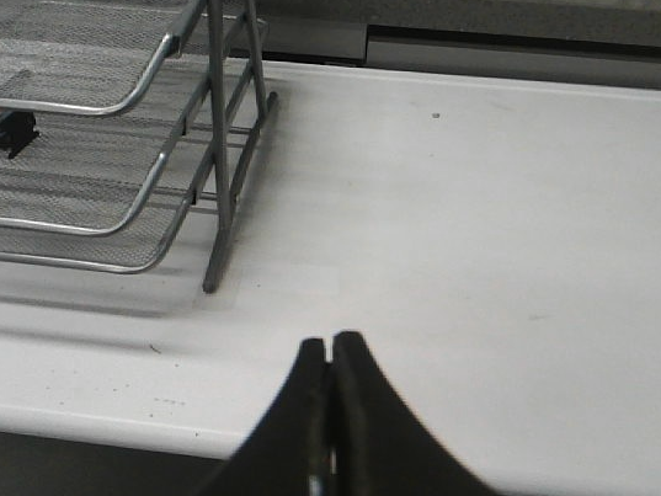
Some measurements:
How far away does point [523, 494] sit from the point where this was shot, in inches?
14.4
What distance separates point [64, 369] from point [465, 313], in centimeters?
27.9
